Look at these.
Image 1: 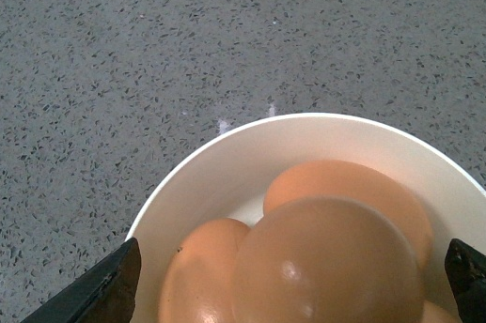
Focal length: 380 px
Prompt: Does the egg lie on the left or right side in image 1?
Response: right

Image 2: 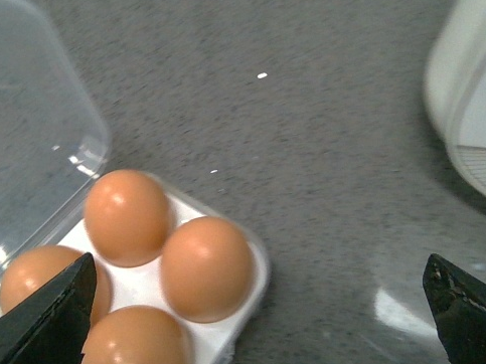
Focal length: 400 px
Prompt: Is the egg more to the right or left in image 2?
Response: left

